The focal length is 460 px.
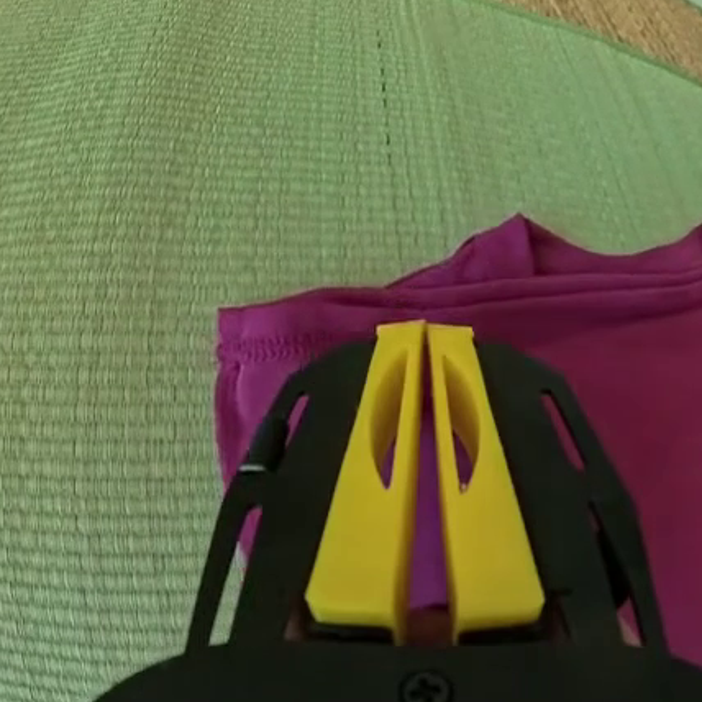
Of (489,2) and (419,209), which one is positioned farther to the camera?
(489,2)

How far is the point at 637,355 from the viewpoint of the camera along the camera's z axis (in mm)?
245

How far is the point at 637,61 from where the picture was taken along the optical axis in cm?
37.2

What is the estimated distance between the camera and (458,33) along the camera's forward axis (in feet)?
1.03

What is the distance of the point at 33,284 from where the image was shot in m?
0.21

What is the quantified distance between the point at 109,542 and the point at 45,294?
4.84 inches

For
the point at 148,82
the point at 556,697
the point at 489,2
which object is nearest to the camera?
the point at 556,697

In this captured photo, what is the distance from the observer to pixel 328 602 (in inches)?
2.52

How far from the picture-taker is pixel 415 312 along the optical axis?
21.5 cm

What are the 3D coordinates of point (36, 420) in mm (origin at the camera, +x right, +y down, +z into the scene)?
(-150, 32, 193)

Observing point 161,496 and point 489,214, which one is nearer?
point 161,496

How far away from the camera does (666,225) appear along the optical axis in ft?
0.97

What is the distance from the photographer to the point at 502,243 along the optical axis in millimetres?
230

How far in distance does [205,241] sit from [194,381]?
0.232ft

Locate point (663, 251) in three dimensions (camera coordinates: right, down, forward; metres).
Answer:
(0.222, -0.072, 0.277)

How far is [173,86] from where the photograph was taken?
254 mm

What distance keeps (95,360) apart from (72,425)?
3.2cm

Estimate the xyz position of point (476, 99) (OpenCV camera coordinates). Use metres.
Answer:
(0.085, -0.180, 0.293)

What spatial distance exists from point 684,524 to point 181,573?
0.27 meters

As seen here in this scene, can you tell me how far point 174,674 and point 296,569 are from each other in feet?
0.08

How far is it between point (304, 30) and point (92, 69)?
14.9 centimetres

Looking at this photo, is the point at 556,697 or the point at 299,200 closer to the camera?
the point at 556,697

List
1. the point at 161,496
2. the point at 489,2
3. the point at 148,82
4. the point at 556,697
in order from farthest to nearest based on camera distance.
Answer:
1. the point at 489,2
2. the point at 148,82
3. the point at 161,496
4. the point at 556,697
